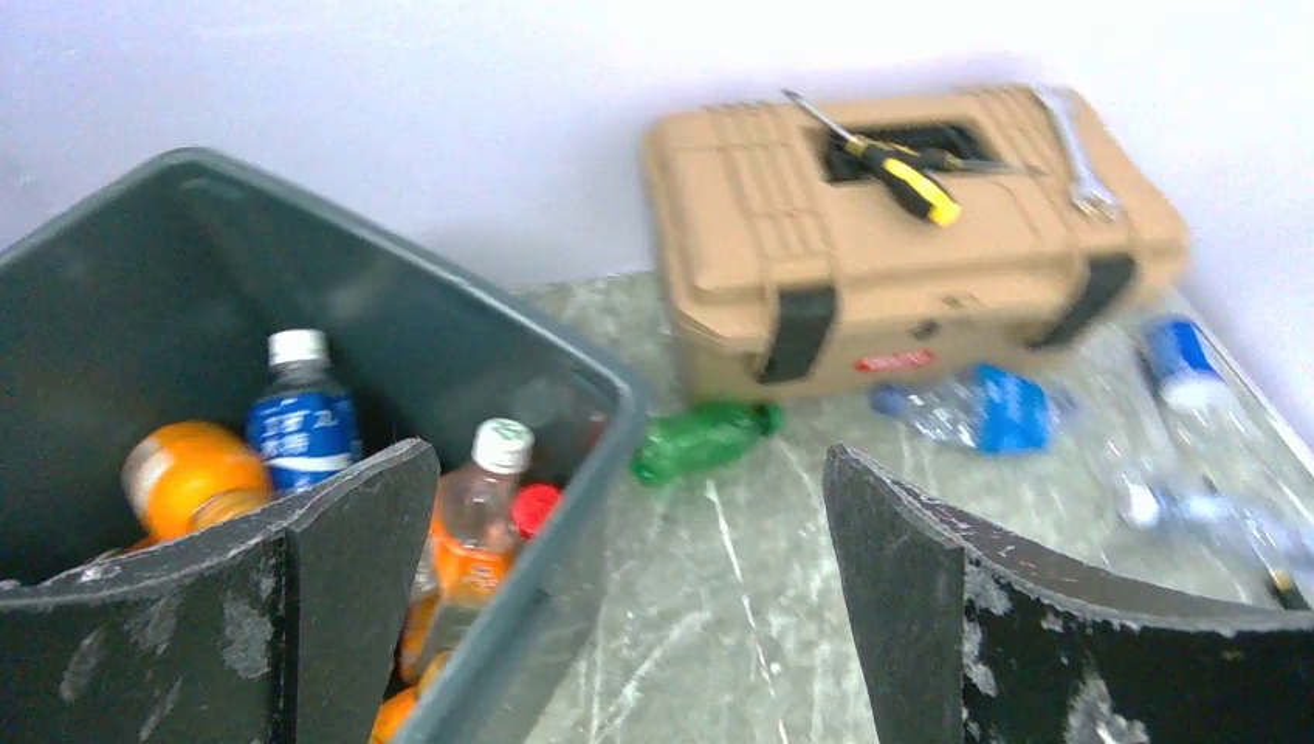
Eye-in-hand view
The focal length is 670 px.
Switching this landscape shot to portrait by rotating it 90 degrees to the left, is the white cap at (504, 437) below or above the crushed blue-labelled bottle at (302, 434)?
Above
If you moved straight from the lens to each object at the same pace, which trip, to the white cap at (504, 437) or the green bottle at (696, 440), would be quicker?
The white cap
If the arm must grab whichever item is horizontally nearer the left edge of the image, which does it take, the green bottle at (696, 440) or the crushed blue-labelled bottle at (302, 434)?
The crushed blue-labelled bottle
